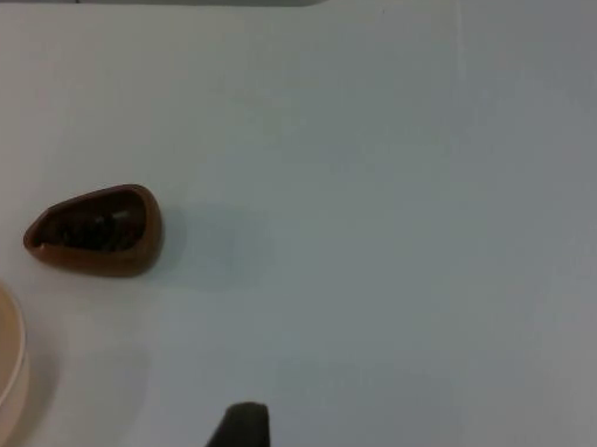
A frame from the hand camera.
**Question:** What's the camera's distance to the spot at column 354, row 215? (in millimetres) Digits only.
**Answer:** 528

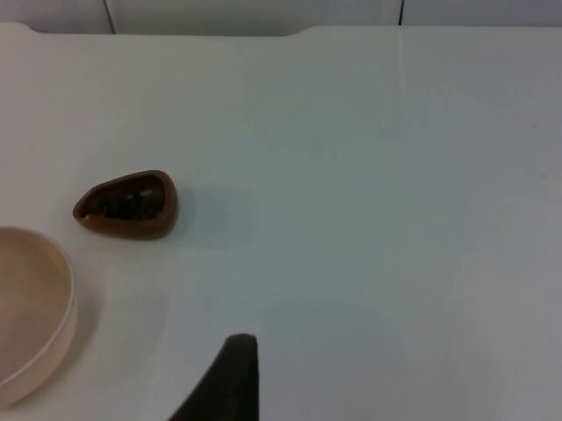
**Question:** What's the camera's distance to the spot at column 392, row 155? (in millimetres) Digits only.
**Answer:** 557

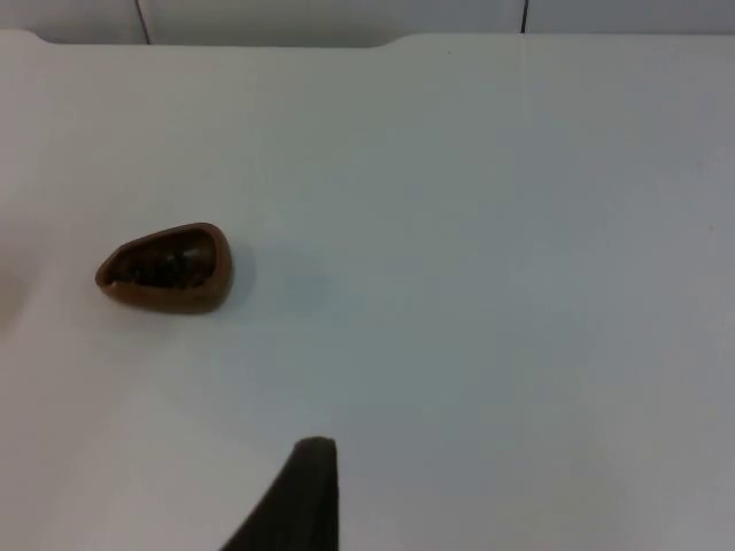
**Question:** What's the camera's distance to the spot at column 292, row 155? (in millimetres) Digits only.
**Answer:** 609

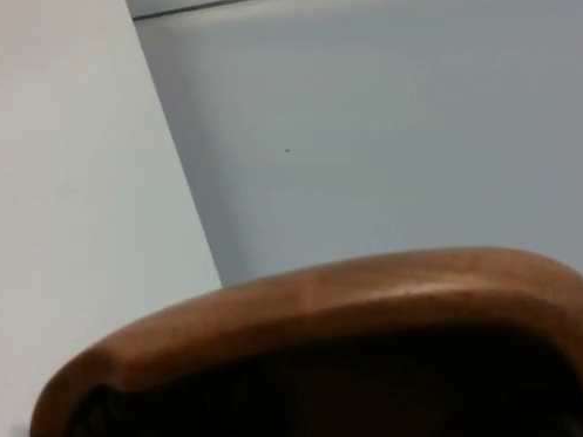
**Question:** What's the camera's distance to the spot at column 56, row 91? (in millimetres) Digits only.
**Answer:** 463

